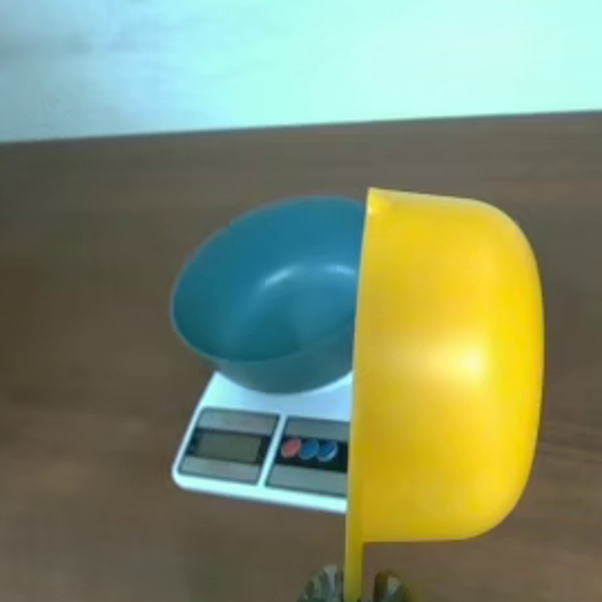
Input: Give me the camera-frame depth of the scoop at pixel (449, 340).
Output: About 103 millimeters.
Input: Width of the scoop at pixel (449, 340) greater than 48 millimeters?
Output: No.
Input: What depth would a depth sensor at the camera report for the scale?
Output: About 528 millimeters.
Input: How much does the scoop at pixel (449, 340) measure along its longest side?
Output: About 53 millimeters.
